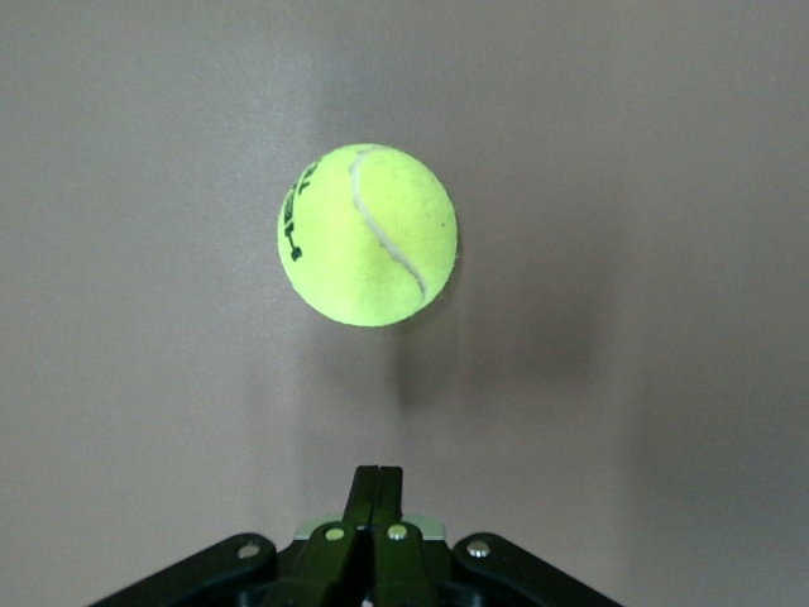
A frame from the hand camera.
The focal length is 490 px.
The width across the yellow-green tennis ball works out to 6.3cm.
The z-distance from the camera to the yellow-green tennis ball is 15.5cm.
